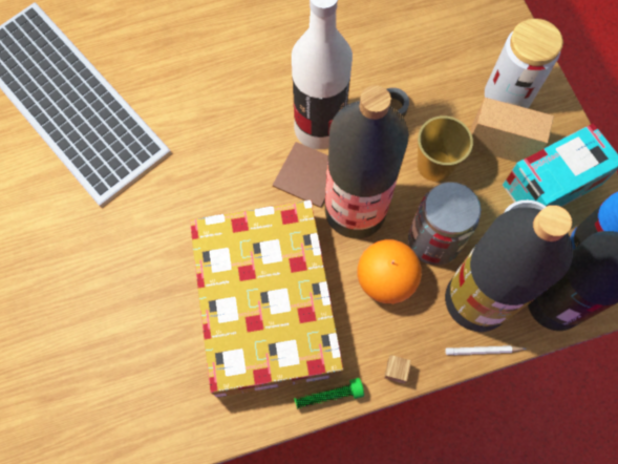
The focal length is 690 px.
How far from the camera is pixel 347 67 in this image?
2.760ft

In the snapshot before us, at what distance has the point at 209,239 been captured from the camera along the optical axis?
35.58 inches

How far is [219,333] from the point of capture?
863 millimetres

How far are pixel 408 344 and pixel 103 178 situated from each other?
1.606 feet

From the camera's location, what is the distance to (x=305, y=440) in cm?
145.6

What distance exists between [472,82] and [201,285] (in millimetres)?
515

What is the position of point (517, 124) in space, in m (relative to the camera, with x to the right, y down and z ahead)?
(0.283, -0.146, 0.941)

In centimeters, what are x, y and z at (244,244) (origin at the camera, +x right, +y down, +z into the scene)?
(-8.4, 1.6, 90.2)

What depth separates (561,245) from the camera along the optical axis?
0.675m

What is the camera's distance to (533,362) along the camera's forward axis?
1511mm

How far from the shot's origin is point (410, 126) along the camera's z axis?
1026 millimetres

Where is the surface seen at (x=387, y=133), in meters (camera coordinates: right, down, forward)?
(0.082, -0.103, 0.722)

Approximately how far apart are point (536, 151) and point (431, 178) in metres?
0.147

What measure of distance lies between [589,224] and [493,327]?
0.181 metres

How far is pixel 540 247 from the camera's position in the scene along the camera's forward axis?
66.8 centimetres

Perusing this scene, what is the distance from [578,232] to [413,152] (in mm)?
250

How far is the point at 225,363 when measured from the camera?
2.791 feet
